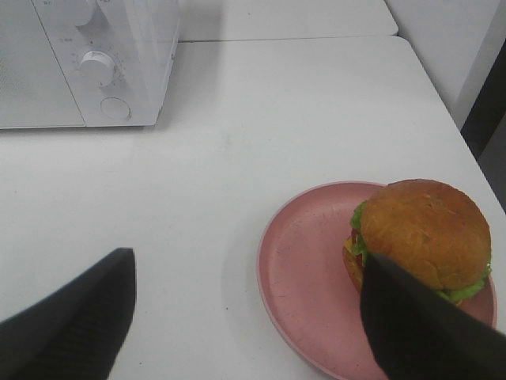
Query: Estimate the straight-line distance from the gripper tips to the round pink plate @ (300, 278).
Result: 0.27 metres
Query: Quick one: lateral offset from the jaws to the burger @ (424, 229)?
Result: Right: 0.13 metres
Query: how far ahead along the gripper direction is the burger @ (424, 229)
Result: 0.16 metres
